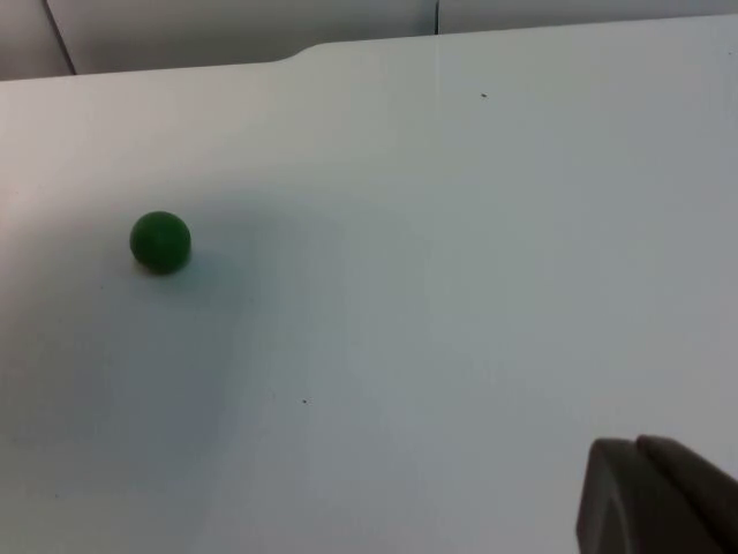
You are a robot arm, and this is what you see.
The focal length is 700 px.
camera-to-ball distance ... 0.502 meters.
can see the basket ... No.
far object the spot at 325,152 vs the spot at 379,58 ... The spot at 379,58.
